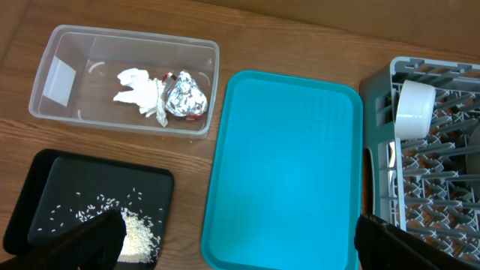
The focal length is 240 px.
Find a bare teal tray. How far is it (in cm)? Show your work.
Position in the image: (282, 212)
Endpoints: (213, 168), (361, 176)
Size in the image = sqrt((361 - 213)^2 + (176 - 168)^2) = 148 px
Physical size: about 30.9 cm
Depth = focal length * physical size / size in the image = 240 * 30.9 / 148 = 50.1 cm
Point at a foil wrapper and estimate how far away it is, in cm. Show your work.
Position in the image: (185, 98)
Endpoints: (181, 71), (188, 119)
Size in the image = sqrt((188 - 181)^2 + (119 - 71)^2) = 49 px
Physical size: about 9.8 cm
Depth = focal length * physical size / size in the image = 240 * 9.8 / 49 = 48.0 cm
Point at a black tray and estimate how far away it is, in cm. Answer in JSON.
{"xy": [65, 173], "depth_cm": 48.1}
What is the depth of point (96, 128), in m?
0.510
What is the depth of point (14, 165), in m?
0.483
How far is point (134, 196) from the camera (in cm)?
47.9
